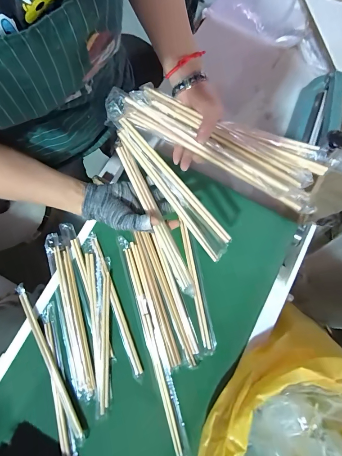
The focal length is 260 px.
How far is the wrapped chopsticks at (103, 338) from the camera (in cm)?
48.7
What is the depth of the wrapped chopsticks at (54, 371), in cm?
47.5
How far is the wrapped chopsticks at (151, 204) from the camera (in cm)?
39.4
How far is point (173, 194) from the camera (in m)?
0.369
